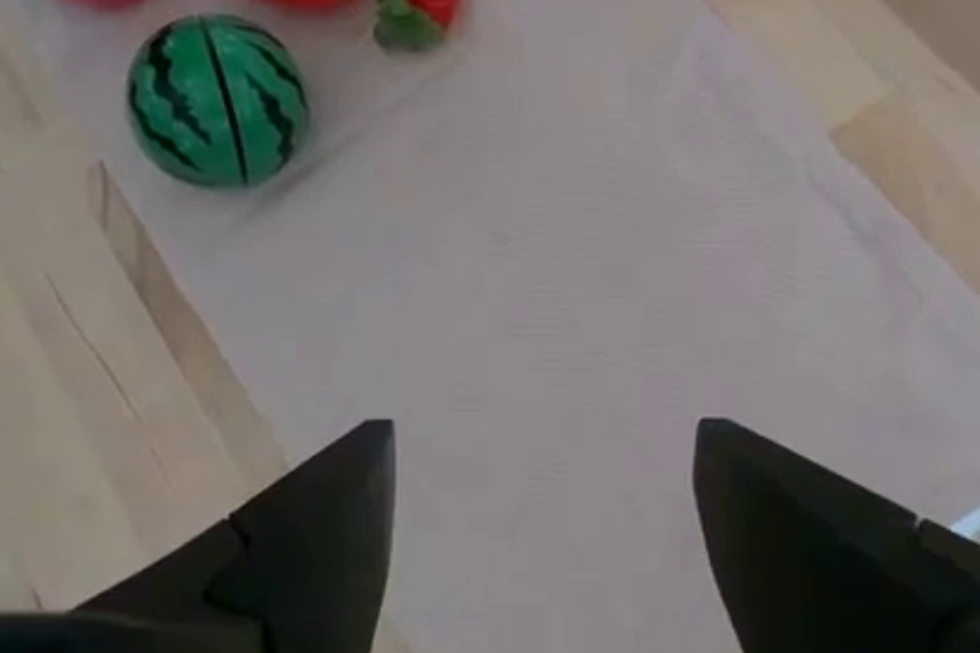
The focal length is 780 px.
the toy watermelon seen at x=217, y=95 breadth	5.8 centimetres
